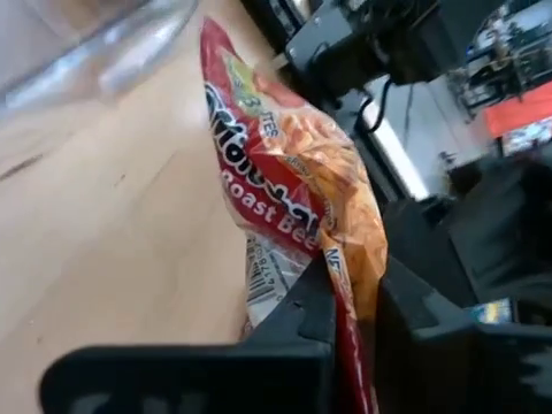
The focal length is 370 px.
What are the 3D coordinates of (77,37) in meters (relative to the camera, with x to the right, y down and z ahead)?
(-0.121, -0.104, 0.234)

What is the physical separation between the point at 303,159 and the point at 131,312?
0.549 ft

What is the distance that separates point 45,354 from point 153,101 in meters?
0.17

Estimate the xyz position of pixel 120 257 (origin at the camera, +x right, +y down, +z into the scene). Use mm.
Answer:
(-89, 29, 219)

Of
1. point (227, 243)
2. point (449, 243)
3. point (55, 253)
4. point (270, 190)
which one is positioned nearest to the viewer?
point (270, 190)

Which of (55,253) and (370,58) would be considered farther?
(370,58)

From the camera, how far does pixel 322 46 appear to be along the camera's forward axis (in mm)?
407

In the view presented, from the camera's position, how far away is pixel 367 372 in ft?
0.25

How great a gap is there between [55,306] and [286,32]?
1.088ft

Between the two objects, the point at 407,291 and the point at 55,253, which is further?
the point at 55,253

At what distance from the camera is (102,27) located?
0.25 meters

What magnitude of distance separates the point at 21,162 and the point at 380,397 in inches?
7.89

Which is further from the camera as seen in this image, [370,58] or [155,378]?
[370,58]

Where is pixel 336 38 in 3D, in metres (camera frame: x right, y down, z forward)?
(0.068, -0.190, 0.414)

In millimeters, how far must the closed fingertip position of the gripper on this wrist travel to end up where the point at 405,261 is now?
32

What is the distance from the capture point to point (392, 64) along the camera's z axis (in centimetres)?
35.3

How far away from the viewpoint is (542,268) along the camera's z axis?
0.413 feet

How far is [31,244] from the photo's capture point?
18.7 centimetres

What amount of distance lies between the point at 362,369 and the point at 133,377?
2.23 inches

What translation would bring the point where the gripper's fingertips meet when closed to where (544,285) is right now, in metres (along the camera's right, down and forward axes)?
(0.077, 0.010, 0.016)

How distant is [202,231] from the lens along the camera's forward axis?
27.0 centimetres

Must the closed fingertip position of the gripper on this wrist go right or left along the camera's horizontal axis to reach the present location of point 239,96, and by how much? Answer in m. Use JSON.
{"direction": "left", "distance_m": 0.027}

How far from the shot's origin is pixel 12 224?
0.601 feet

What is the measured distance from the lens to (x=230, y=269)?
28.1 cm

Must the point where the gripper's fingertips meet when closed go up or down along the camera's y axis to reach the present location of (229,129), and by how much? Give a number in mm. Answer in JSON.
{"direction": "up", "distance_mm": 38}

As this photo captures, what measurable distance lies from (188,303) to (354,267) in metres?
0.18

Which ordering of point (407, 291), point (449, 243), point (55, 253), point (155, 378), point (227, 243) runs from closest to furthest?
point (155, 378) → point (407, 291) → point (449, 243) → point (55, 253) → point (227, 243)
